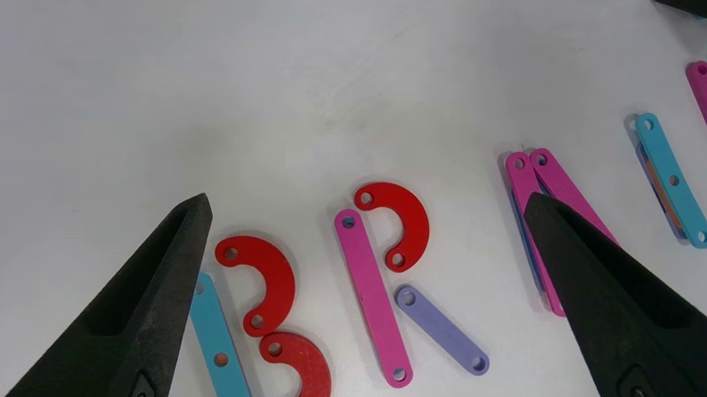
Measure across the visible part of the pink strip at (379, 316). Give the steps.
Real size ≈ 13.1 cm
Endpoints: (344, 210), (403, 386)
Size in pixels = √((403 − 344)² + (386 − 210)²) = 186 px
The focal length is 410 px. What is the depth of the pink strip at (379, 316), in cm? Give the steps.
Depth = focal length × real size / size in pixels = 410 × 13.1 / 186 = 28.9 cm
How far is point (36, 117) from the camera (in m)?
0.282
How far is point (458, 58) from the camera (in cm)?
32.6
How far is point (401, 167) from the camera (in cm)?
31.0
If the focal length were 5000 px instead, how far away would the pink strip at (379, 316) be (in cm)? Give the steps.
Depth = focal length × real size / size in pixels = 5000 × 13.1 / 186 = 352.2 cm
